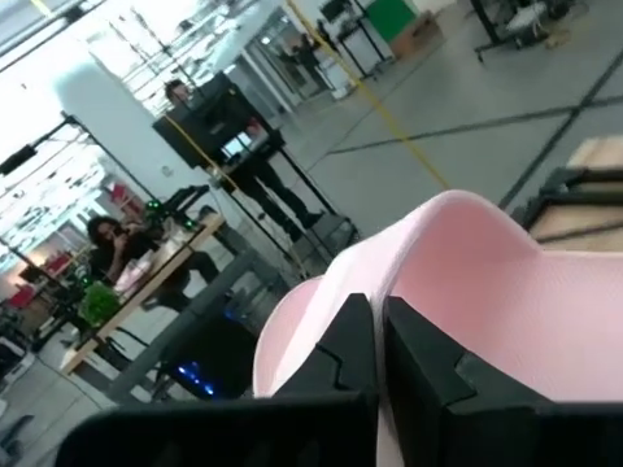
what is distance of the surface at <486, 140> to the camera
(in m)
2.801 m
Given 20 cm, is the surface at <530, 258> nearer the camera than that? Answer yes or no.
Yes
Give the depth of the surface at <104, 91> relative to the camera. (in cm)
401.1 cm
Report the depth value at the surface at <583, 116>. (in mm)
2294 mm
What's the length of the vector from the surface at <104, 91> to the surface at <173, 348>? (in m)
2.727 m
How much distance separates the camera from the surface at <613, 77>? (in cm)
237.9 cm
